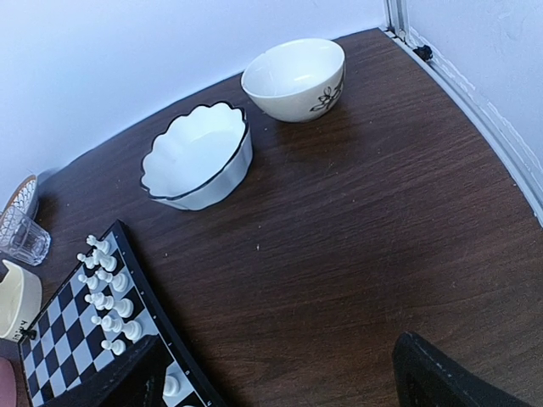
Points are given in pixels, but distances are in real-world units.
Now find how far pixel [501, 287] is from pixel [185, 80].
about 527mm
Quick one: depth of pixel [156, 107]?
about 497mm
I'd like the distance from the camera to pixel [185, 80].
about 464mm
Range to pixel [515, 179]?
about 202mm
Distance from camera to pixel [92, 186]: does it exceed 300mm? Write 1 for yes and 0 for no.
1
From this vantage point, how far off is pixel [501, 287]?
about 166mm
Say the depth of pixel [98, 344].
about 236mm
What's the depth of pixel [366, 241] in this frame?
about 228mm
